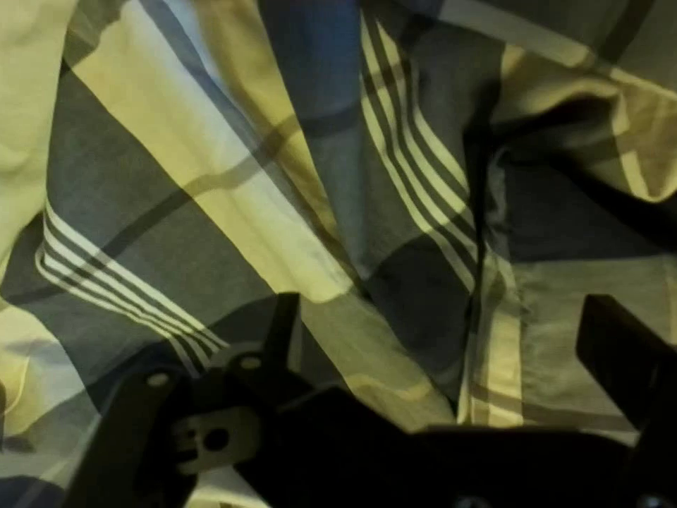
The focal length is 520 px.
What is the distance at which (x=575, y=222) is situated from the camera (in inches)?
8.90

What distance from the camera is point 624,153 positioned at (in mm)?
231

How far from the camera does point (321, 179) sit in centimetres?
26.3

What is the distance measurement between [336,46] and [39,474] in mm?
394

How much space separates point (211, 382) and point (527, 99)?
0.207m

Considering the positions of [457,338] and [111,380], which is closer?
[457,338]

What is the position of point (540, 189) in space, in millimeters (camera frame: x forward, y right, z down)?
(230, 90, -29)

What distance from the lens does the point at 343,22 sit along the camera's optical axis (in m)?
0.231

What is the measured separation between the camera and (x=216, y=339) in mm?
343

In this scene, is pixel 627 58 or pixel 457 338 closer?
pixel 627 58

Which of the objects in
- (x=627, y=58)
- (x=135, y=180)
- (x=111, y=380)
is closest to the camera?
(x=627, y=58)

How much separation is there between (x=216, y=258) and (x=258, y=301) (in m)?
0.038

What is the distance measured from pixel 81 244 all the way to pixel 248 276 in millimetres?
101

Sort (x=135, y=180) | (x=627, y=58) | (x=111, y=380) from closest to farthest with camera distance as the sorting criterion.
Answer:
(x=627, y=58) → (x=135, y=180) → (x=111, y=380)

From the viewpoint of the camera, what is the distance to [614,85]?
0.760ft

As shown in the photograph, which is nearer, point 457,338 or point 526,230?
point 526,230

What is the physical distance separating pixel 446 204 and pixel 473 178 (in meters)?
0.019

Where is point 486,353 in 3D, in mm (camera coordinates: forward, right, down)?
(266, 76, 51)

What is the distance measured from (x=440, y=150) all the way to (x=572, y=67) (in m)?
0.069

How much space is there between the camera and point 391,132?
0.258m

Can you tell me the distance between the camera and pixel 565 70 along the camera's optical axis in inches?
9.43

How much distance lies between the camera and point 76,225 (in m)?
0.303

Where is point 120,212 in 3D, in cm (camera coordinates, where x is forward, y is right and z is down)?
(29.5, -12.4, -2.4)
